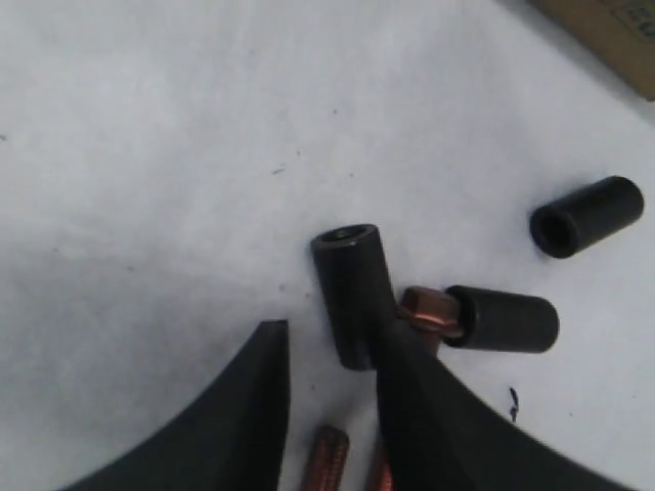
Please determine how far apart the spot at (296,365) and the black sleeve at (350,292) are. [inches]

1.1

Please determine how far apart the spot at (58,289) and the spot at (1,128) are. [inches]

1.4

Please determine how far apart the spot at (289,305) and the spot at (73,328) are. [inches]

2.0

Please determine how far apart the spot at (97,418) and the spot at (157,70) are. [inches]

3.1

